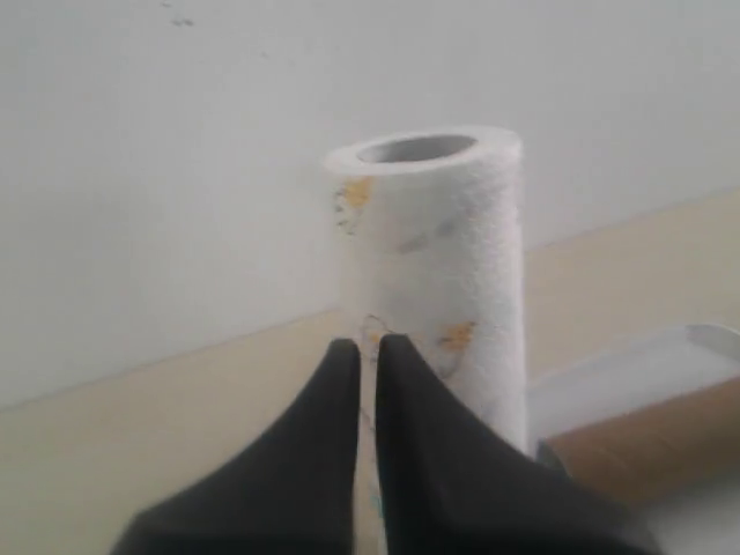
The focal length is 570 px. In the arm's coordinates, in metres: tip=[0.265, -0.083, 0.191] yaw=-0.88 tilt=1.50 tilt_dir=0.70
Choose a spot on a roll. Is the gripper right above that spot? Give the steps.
Roll: at (439, 279)
Where the gripper would land: below the picture
Gap right in the picture: about 0.022 m
Gap up in the picture: about 0.095 m
Picture right, in the arm's axes = (cos(yaw), sin(yaw)) = (cos(-0.88), sin(-0.88)) = (0.637, -0.771)
Picture up, in the arm's axes = (-sin(yaw), cos(yaw)) = (0.771, 0.637)
Move = gap right * picture right + gap up * picture up = 0.022 * (0.637, -0.771) + 0.095 * (0.771, 0.637) = (0.087, 0.044) m
New position = tip + move = (0.265, -0.083) + (0.087, 0.044) = (0.352, -0.039) m
Length of the move = sqrt(0.087^2 + 0.044^2) = 0.097 m
Lined up (within 0.02 m)? 0.097 >= 0.02, so no
